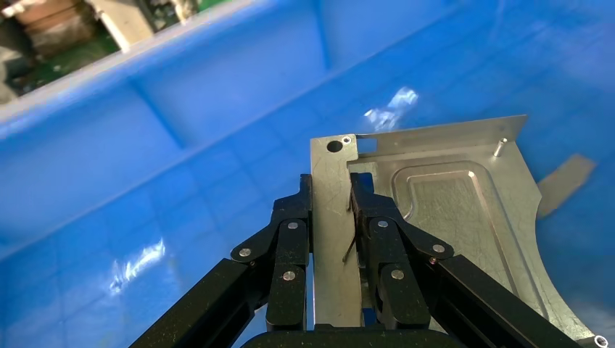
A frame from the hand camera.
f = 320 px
Query: So how far away from us is the spot at (531, 141) in this picture? Use mm.
Result: 295mm
Query: In the actual world, the spot at (547, 228) is how far from the spot at (246, 229)? Use mm.
Result: 254mm
Query: Is the spot at (558, 192) located more distant from the camera compared to the spot at (540, 96)? (Y/N)
Result: N
Query: How far is the spot at (480, 98) located from the spot at (531, 141)? Use mm.
Result: 69mm
Query: Which of the two, the spot at (537, 102) or the spot at (547, 228), is further from the camera?
Result: the spot at (537, 102)
Query: What's the camera depth reading for the spot at (246, 229)? Use mm.
Result: 300mm
Query: Give me the depth of the spot at (480, 98). Use mm.
Result: 335mm
Query: In three-dimensional space, how far apart are the spot at (540, 96) and the spot at (558, 192)? Use mm.
Result: 117mm
